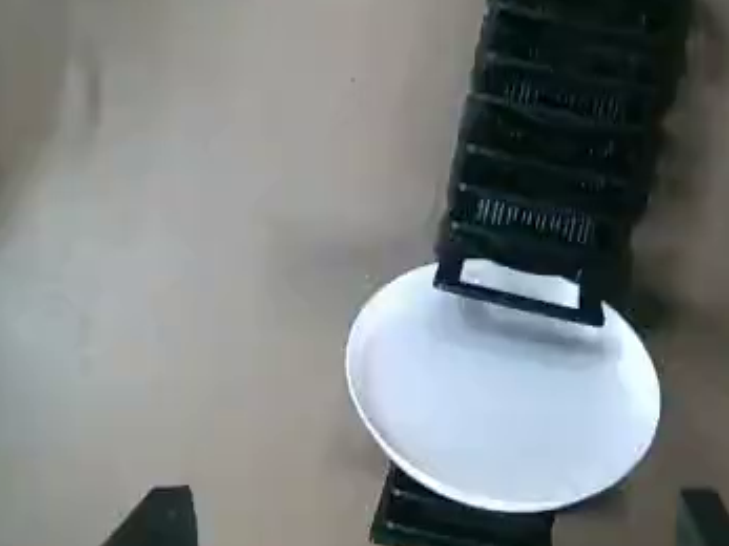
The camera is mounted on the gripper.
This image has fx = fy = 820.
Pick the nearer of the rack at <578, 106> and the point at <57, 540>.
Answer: the rack at <578, 106>
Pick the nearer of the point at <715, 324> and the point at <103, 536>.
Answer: the point at <715, 324>
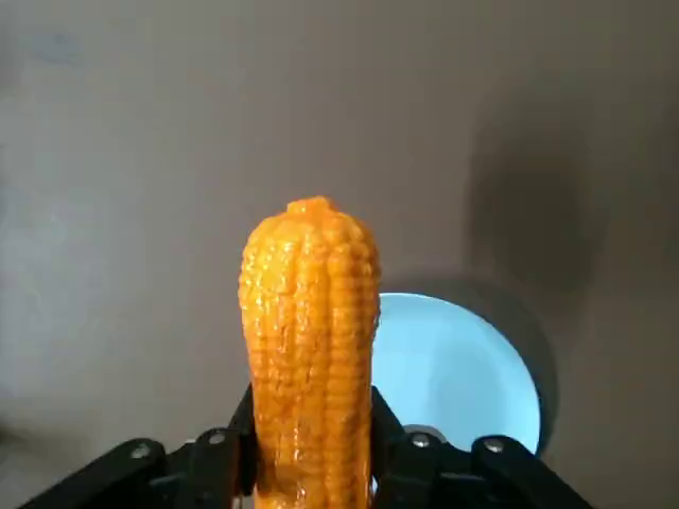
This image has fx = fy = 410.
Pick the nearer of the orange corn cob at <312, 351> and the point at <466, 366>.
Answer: the orange corn cob at <312, 351>
